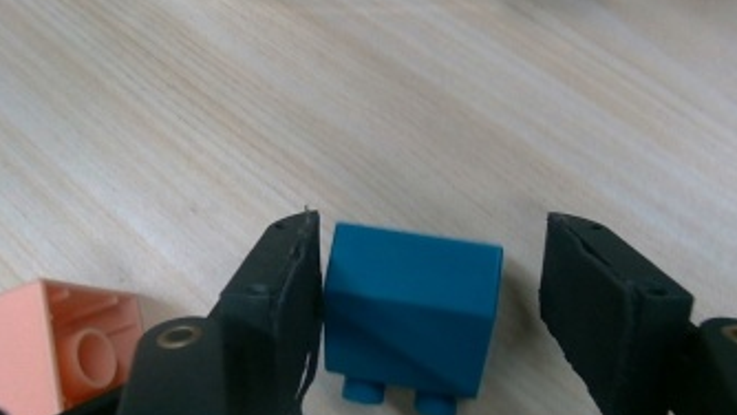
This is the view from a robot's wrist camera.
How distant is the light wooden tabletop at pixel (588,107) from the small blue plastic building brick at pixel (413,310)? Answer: 7.9 centimetres.
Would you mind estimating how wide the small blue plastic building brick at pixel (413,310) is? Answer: 2.9 centimetres.
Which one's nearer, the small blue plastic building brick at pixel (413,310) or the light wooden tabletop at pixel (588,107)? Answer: The small blue plastic building brick.
